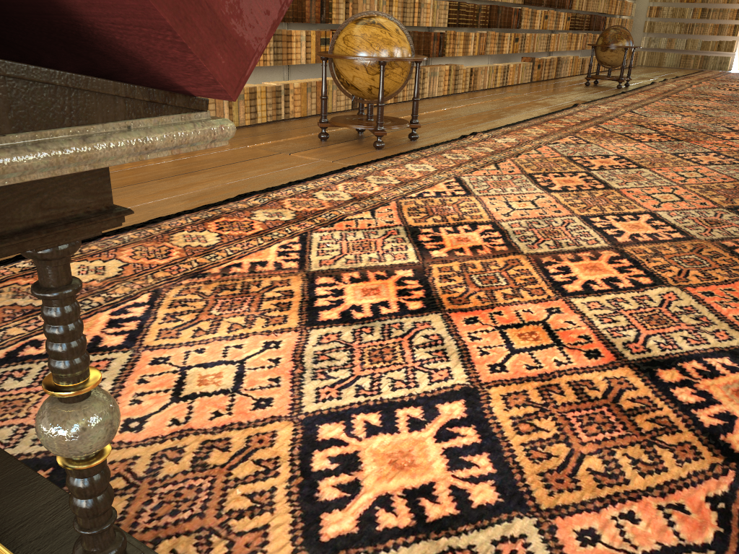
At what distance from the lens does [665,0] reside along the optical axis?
25166 mm

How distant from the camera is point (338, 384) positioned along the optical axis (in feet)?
8.26

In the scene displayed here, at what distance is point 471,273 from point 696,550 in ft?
6.94

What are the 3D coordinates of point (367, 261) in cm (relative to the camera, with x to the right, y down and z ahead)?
(-1, -17, 381)

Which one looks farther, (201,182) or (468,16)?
(468,16)

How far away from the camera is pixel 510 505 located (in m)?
1.93

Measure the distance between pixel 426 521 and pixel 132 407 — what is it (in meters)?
1.16

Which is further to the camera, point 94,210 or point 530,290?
point 530,290

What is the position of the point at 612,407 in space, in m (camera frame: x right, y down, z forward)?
(0.93, 0.45, 2.45)

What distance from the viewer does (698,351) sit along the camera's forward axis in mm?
2903

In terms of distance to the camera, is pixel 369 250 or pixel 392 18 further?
pixel 392 18

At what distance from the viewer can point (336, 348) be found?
2.80 m

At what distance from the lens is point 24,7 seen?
1.05m

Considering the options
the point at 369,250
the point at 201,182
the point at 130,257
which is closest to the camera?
the point at 130,257

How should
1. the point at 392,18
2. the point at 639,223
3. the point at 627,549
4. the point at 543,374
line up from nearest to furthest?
1. the point at 627,549
2. the point at 543,374
3. the point at 639,223
4. the point at 392,18

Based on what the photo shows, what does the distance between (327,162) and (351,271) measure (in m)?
3.07

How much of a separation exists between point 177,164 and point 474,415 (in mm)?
4678

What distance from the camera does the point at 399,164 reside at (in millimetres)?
6392

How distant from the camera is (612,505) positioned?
1.94m

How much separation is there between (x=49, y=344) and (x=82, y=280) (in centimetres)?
237

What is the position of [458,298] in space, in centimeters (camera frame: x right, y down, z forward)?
(47, 4, 336)

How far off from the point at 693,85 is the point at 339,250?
16.4 metres

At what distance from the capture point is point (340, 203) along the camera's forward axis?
497 cm
